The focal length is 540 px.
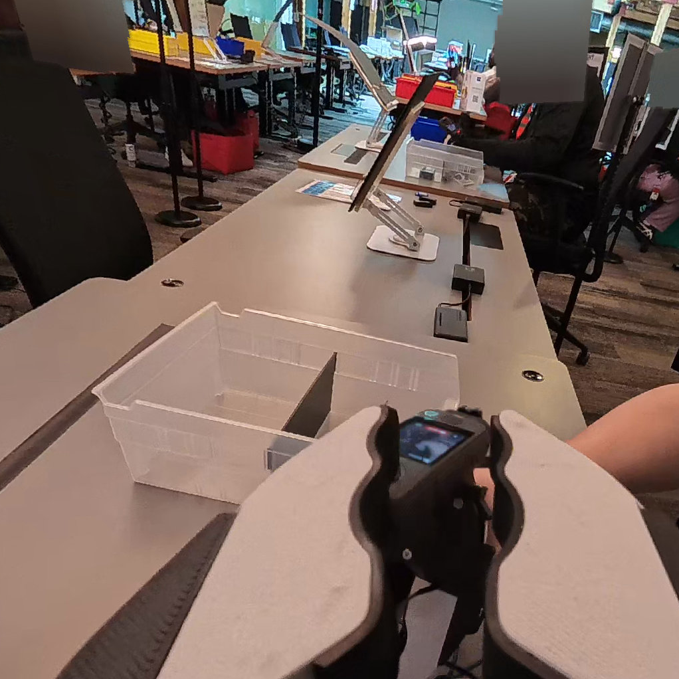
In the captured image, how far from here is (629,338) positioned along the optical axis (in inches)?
108.82

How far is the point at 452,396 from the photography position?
0.61m

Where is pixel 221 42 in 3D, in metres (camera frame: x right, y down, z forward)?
(-0.802, -2.212, 5.077)

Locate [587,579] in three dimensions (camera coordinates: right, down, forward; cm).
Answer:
(3.7, 3.5, 6.8)

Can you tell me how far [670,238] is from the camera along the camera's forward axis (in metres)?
4.63

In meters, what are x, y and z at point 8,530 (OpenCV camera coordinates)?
(-0.257, 0.161, 0.469)

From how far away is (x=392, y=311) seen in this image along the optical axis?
3.404ft

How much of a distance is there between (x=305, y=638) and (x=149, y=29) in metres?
5.11

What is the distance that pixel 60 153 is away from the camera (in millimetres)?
1179

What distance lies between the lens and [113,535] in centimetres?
46.6

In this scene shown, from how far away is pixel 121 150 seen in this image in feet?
16.38

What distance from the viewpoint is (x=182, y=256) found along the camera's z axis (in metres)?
1.17

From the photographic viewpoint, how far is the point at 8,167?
103.5cm
